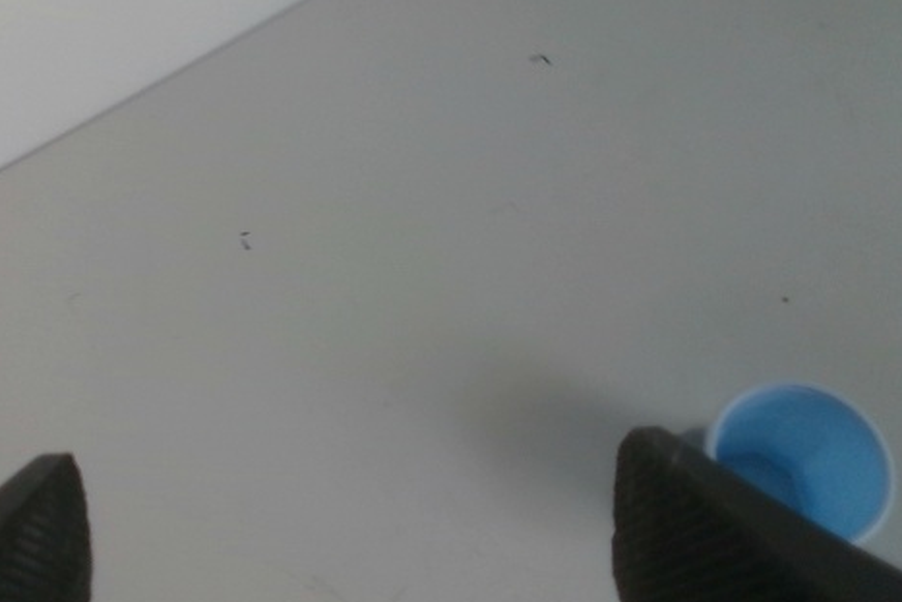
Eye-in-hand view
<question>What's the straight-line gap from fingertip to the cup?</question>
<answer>13.9 inches</answer>
